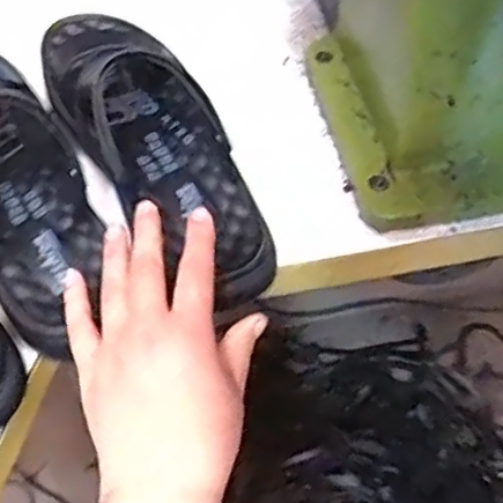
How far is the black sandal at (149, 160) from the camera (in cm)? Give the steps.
Endpoints: (69, 16), (258, 297)
True size ≈ 24.3 cm
Size in the image = √((258 - 69)² + (297 - 16)²) = 339 px
Focal length ≈ 710 px
Depth = focal length × true size / size in the image = 710 × 24.3 / 339 = 50.9 cm
